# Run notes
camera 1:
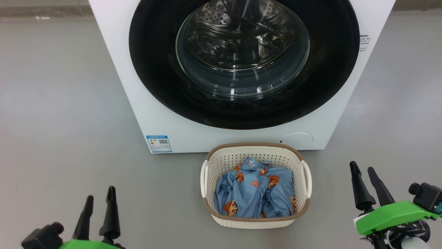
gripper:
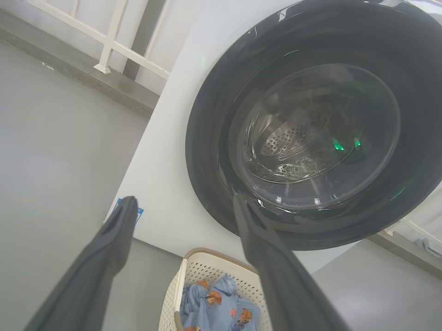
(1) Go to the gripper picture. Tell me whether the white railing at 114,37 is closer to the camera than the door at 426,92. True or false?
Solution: false
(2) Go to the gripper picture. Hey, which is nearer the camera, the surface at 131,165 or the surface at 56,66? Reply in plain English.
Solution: Of the surface at 131,165 and the surface at 56,66, nearest the camera position is the surface at 131,165.
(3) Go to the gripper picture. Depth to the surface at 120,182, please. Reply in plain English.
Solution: From the look of it, the surface at 120,182 is 74.4 centimetres from the camera.
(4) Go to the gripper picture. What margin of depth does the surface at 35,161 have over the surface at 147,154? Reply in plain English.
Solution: The extra depth of the surface at 35,161 over the surface at 147,154 is 15.4 centimetres.
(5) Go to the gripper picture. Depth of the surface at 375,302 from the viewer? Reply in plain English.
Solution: Looking through the camera, the surface at 375,302 is about 112.5 centimetres away.
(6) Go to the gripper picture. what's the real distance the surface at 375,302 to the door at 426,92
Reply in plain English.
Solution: From the surface at 375,302 to the door at 426,92 it is 113.9 centimetres.
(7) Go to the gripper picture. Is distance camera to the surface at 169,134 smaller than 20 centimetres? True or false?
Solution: false
